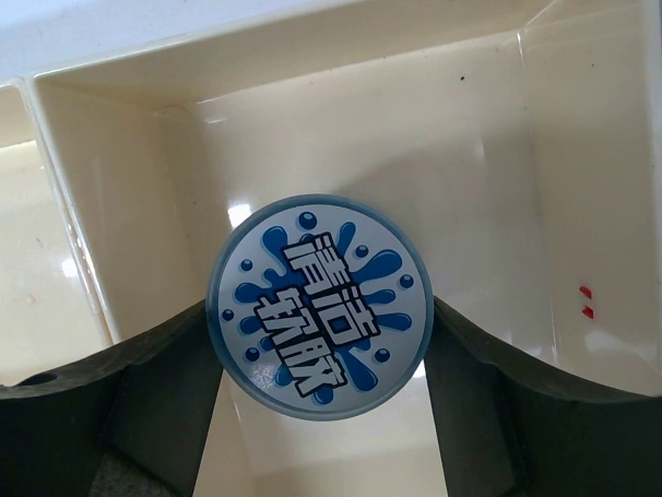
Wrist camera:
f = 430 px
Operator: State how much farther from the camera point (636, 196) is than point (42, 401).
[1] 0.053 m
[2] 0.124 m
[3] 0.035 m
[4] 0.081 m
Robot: 1
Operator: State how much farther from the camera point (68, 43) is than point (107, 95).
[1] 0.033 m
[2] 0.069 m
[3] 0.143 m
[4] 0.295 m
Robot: 1
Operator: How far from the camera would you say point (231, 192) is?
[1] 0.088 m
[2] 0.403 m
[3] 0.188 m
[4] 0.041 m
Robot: 3
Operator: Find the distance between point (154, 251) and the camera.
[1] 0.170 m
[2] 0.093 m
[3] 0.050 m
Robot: 1
